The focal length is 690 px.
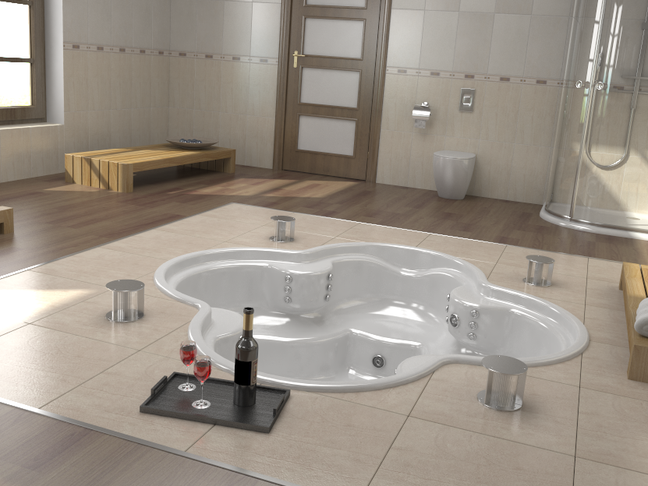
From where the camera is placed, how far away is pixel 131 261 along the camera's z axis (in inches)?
140

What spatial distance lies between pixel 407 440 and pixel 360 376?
6.08ft

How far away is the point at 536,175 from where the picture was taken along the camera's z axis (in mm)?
5909

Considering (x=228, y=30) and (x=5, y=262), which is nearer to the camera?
(x=5, y=262)

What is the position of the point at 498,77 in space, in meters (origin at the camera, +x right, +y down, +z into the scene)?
(1.50, -1.42, 5.85)

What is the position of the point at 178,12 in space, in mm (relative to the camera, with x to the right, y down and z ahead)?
(-1440, -2296, 6834)

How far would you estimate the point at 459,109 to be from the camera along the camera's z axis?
6.02 metres

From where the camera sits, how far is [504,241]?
454cm

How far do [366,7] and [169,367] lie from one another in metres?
4.63

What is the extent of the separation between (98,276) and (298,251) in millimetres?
1096

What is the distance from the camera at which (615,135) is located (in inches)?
190

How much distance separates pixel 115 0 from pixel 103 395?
15.9 feet

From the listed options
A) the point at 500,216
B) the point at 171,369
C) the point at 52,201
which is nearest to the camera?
the point at 171,369

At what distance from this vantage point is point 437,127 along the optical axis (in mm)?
6137

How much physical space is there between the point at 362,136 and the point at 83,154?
97.5 inches

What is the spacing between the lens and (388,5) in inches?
238

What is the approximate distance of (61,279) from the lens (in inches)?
126

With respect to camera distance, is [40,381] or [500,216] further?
[500,216]

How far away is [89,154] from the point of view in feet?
17.9

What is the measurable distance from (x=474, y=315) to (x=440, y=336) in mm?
495

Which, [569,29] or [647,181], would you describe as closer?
[647,181]

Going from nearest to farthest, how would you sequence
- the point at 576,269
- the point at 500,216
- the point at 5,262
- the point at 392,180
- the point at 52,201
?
the point at 5,262
the point at 576,269
the point at 52,201
the point at 500,216
the point at 392,180

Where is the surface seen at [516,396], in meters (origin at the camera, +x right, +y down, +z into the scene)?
(0.64, 0.51, 2.28)
